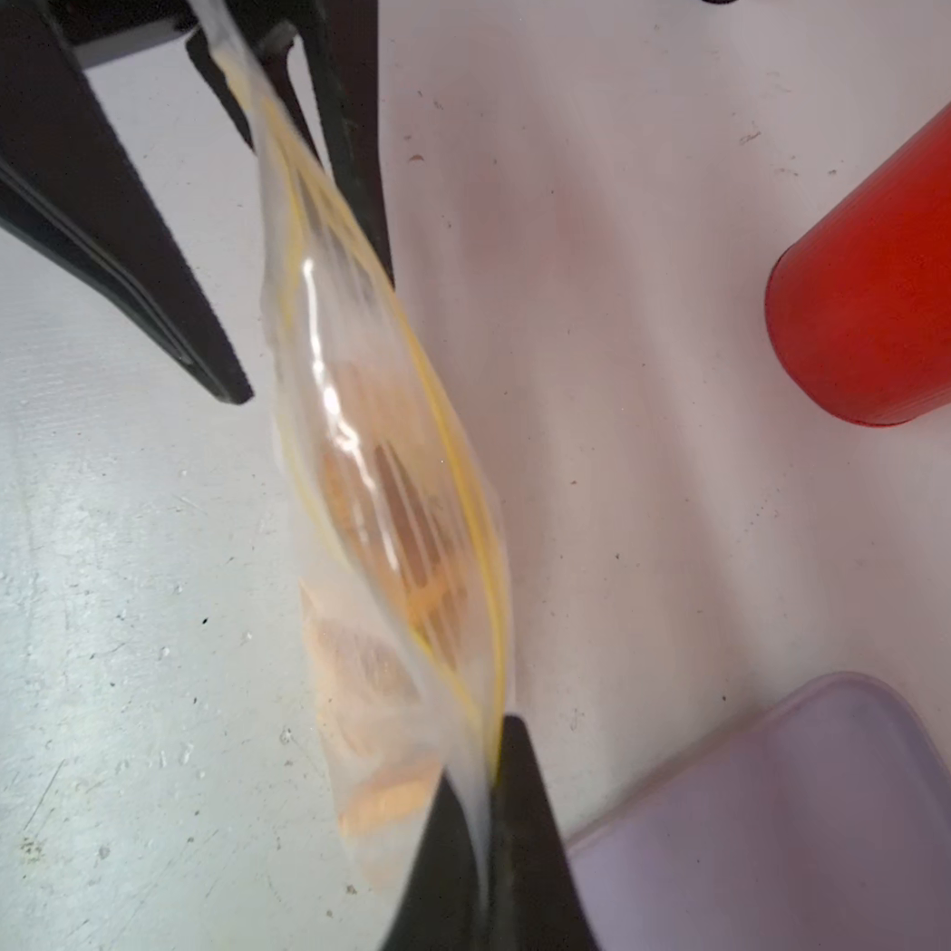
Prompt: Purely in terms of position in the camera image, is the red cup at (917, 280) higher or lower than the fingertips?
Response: higher

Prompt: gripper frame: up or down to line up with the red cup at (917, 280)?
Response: up

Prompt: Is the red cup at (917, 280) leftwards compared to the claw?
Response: no

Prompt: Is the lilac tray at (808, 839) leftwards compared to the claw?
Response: no

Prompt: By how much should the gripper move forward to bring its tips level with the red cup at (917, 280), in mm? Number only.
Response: 178

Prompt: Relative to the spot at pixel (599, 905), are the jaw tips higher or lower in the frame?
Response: higher

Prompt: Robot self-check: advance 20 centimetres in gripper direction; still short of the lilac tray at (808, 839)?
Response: no

